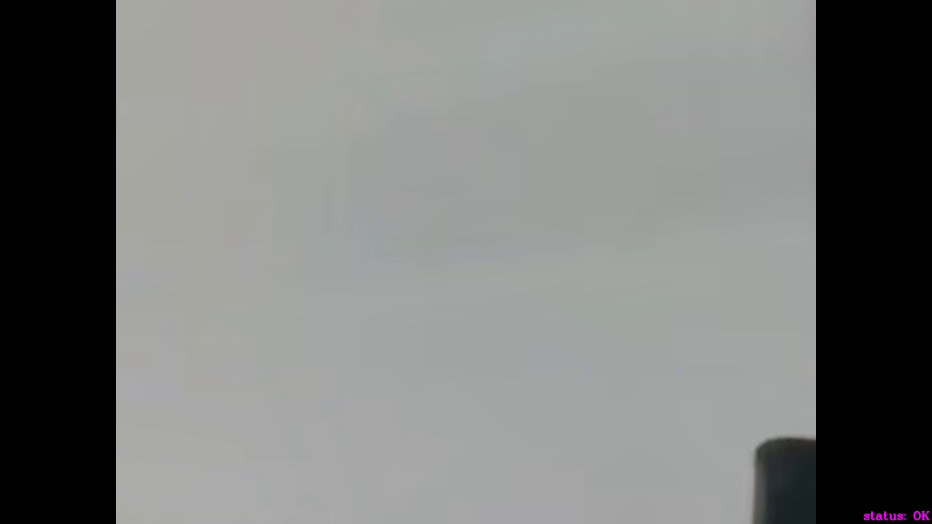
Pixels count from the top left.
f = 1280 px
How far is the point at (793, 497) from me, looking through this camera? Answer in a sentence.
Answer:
It's roughly 11 cm from the lens.
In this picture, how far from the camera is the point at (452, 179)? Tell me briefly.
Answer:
Depth: 52 cm.
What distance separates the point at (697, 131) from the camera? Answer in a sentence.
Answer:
Its depth is about 49 cm.
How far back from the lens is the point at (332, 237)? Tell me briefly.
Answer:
Looks like 53 cm.
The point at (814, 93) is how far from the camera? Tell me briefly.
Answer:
Close to 49 cm.
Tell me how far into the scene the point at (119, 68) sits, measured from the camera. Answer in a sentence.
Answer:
That's 58 cm.
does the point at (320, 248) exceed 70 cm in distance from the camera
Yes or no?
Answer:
No.
